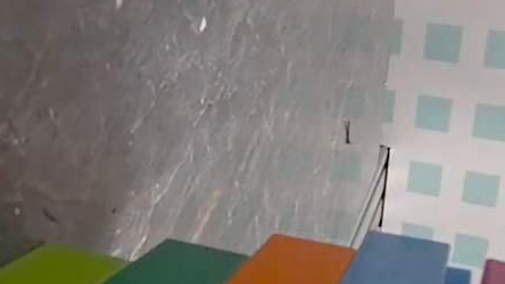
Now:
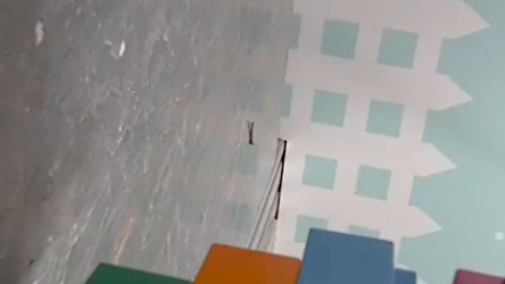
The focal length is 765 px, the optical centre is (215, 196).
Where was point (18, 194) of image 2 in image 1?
[100, 144]
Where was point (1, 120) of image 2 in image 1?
[83, 72]
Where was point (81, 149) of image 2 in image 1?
[162, 113]
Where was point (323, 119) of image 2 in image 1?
[427, 125]
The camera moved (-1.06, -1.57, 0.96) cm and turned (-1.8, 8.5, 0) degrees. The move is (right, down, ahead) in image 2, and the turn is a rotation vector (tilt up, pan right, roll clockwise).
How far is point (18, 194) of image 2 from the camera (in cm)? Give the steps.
Match in image 1: (100, 144)
Lens distortion: small
With the camera's turn undone = (100, 144) rotated by (1.8, -8.5, 0) degrees = (-20, 118)
Disparity in y = 118 - 194 = -76 px
Pixels from centre = 118 - 196 = -78 px
Depth = (focal length * move down - pixels from centre * move ahead) / disparity = (765 * (-1.57) - (-78) * 0.96) / (-76) = (-1201.05 - (-74.88)) / (-76) = -1126.17 / (-76) = 14.8 cm
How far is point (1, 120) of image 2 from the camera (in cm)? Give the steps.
Match in image 1: (83, 72)
Lens distortion: small, but non-square pixels can throw off triangulation
Depth: about 14.2 cm
